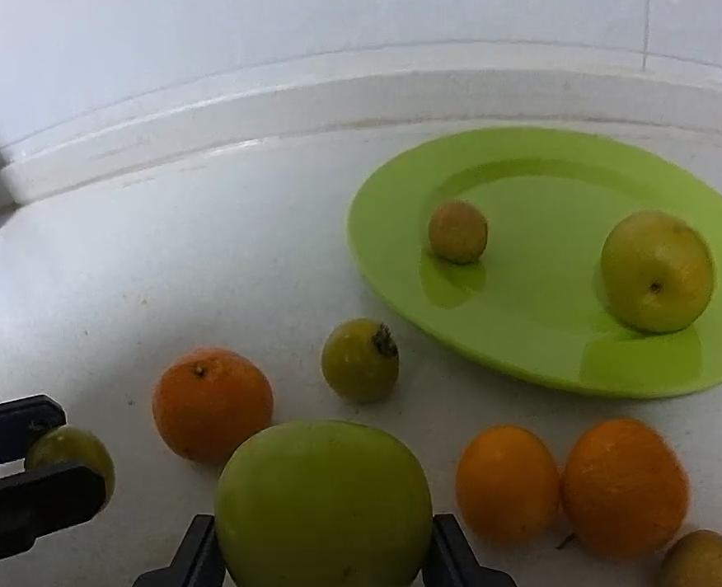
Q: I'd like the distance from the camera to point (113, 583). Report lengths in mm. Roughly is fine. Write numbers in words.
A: one hundred thirty-four millimetres
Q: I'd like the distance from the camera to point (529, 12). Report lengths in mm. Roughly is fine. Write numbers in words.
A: three hundred thirty-seven millimetres
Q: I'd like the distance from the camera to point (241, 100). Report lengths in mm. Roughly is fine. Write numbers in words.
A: three hundred seventy-three millimetres
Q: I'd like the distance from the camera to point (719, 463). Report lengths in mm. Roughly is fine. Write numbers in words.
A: one hundred forty-three millimetres
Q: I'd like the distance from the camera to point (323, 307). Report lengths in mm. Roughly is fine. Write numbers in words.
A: two hundred twenty-eight millimetres
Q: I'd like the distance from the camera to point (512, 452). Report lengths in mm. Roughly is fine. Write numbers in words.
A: one hundred thirty-two millimetres
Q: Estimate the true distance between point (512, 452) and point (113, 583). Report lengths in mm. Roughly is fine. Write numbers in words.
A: one hundred thirty-six millimetres
